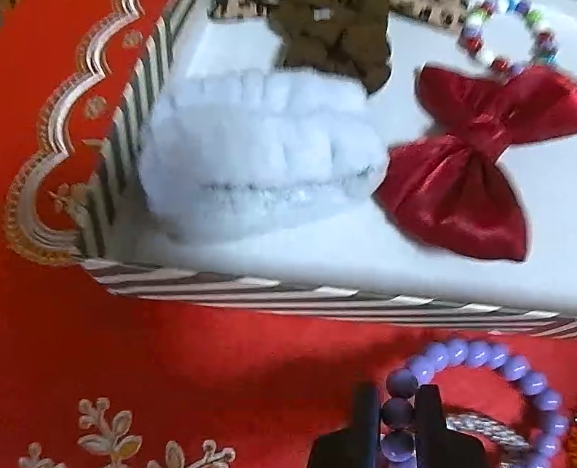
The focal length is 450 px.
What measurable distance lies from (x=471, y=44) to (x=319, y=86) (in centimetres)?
10.5

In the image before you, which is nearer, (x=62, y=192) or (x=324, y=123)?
(x=324, y=123)

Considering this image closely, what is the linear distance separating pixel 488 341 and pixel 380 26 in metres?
0.144

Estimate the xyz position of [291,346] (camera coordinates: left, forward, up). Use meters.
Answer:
(0.000, 0.146, -0.037)

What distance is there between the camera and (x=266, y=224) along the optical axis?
15.0 centimetres

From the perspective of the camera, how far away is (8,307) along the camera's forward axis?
149 mm

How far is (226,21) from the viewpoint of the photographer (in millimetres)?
206

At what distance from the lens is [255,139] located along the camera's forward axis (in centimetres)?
13.4

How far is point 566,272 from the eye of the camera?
0.515ft

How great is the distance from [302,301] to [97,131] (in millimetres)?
122

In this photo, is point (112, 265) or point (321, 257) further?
point (321, 257)

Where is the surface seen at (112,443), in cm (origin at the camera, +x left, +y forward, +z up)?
(6.3, 13.1, -6.6)

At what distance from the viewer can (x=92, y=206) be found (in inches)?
4.98

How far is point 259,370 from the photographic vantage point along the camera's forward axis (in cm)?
14.3

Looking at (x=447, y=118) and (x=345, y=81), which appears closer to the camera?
(x=345, y=81)

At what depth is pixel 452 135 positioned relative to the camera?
0.529ft

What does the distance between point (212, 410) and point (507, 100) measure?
0.163 meters

